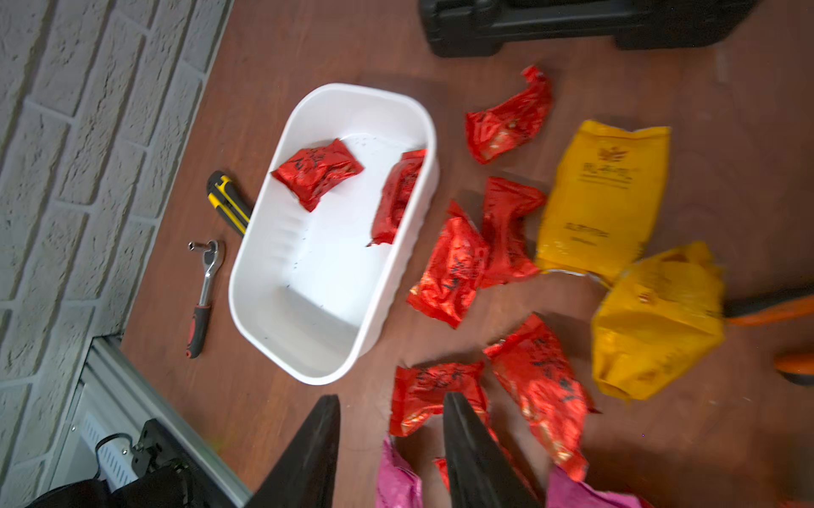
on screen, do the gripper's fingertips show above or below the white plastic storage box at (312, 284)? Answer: Below
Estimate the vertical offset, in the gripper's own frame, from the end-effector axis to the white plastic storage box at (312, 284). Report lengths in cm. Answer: 9.2 cm down
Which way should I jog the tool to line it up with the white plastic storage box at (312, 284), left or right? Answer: Left
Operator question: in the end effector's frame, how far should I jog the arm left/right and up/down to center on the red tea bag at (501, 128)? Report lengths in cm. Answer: 9.0 cm to the right; 6.6 cm up
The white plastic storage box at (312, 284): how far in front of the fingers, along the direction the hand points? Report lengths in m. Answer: Approximately 0.215 m
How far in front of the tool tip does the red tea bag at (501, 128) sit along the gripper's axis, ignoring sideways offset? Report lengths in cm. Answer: Approximately 20.2 cm
